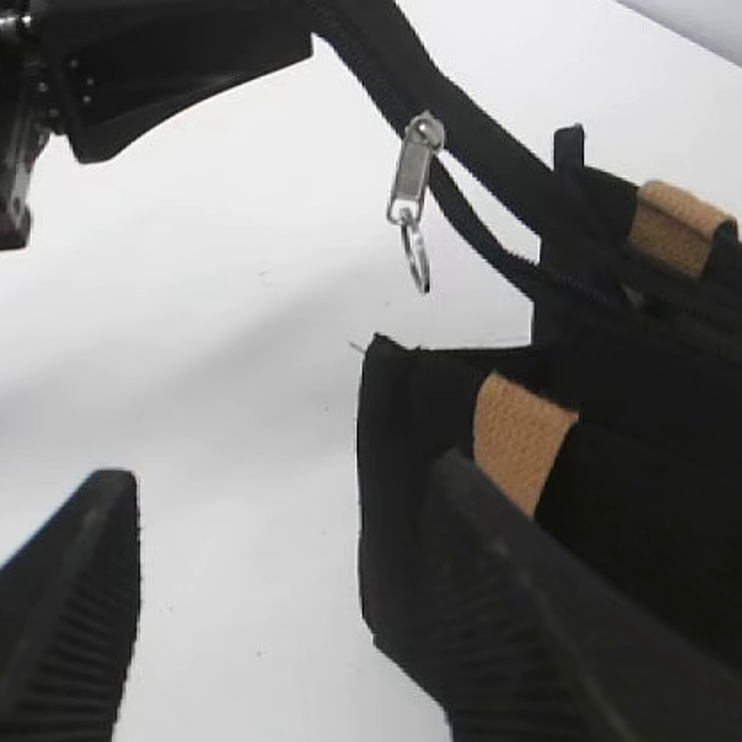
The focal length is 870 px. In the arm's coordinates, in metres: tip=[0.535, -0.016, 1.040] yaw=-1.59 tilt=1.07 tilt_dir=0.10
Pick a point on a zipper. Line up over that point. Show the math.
Zipper: at (414, 183)
Spot straight below the gripper: below the image
Gap right in the image: about 0.028 m
Gap up in the image: about 0.129 m
Image right, in the arm's axes = (cos(yaw), sin(yaw)) = (cos(-1.59), sin(-1.59)) = (-0.019, -1.000)
Image up, in the arm's axes = (-sin(yaw), cos(yaw)) = (1.000, -0.019)
Move = gap right * image right + gap up * image up = 0.028 * (-0.019, -1.000) + 0.129 * (1.000, -0.019) = (0.128, -0.030) m
New position = tip + move = (0.535, -0.016) + (0.128, -0.030) = (0.663, -0.046) m
Distance to move = sqrt(0.128^2 + (-0.030)^2) = 0.131 m
Lined up already (within 0.02 m)? 0.131 >= 0.02, so no
